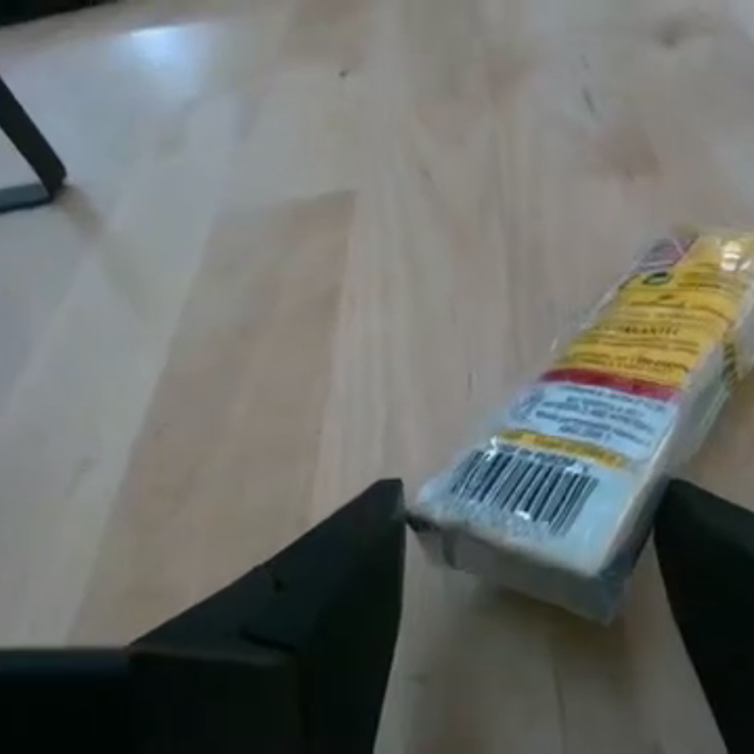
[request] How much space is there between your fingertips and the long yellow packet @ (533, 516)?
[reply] 16 mm
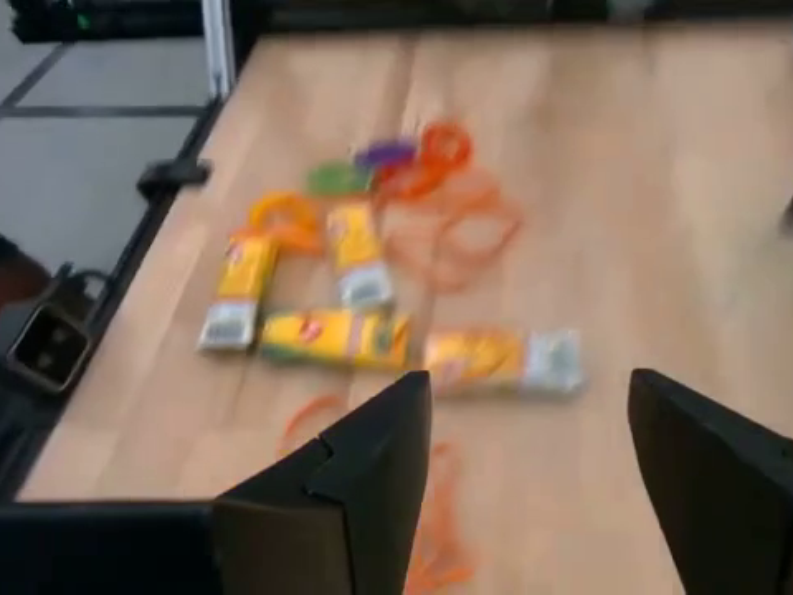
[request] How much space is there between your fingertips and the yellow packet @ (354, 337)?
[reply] 246 mm
